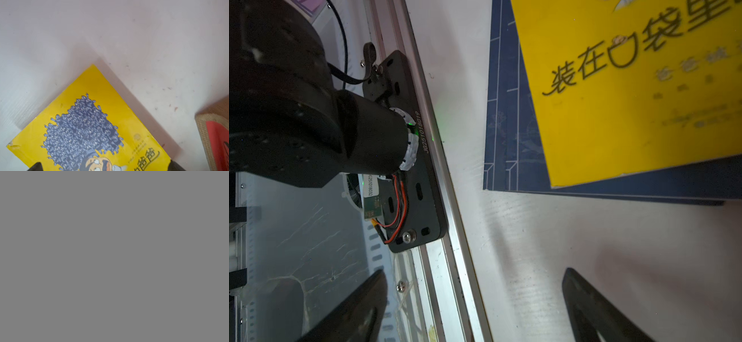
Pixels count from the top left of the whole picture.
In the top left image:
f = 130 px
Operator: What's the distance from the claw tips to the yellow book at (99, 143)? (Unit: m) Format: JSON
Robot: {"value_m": 0.069}
